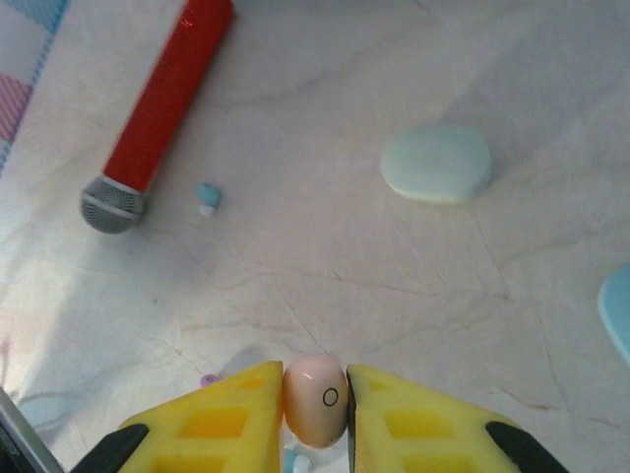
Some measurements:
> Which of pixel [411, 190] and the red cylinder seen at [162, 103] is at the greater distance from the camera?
the red cylinder seen at [162, 103]
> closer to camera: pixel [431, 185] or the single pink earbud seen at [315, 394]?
the single pink earbud seen at [315, 394]
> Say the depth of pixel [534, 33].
221 millimeters
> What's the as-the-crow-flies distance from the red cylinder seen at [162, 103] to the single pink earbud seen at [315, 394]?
317 millimeters
